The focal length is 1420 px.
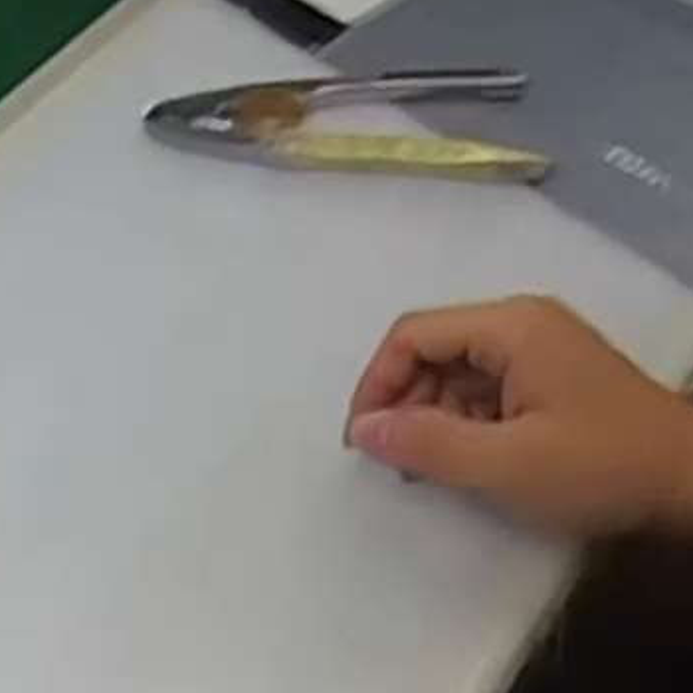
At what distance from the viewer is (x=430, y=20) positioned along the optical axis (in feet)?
2.090

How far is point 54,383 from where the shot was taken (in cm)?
55.7

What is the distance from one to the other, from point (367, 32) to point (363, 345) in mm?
160

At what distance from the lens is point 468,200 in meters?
0.586

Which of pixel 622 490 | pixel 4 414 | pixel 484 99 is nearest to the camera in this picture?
pixel 622 490

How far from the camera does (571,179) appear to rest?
1.917 feet

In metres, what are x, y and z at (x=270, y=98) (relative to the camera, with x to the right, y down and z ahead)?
(-0.034, -0.111, 0.627)

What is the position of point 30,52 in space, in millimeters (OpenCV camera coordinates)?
(-223, -208, 1004)

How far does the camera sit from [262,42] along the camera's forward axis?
0.653 m

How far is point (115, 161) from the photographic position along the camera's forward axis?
611 millimetres

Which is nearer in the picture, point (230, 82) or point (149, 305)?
point (149, 305)

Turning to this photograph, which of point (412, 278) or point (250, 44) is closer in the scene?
point (412, 278)

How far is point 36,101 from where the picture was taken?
64.4 centimetres

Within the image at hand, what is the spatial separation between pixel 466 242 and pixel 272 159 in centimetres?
9.3

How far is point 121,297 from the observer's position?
1.872 feet

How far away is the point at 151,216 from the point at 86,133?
0.060m

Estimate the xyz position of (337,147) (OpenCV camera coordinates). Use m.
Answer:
(-0.004, -0.084, 0.597)

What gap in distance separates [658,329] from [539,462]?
0.125 m

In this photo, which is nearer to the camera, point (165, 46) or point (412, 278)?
point (412, 278)

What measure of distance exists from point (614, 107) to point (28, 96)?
265mm

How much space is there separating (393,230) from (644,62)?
5.69 inches

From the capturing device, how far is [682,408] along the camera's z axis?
0.462 metres

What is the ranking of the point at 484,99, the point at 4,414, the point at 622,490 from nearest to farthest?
the point at 622,490
the point at 4,414
the point at 484,99
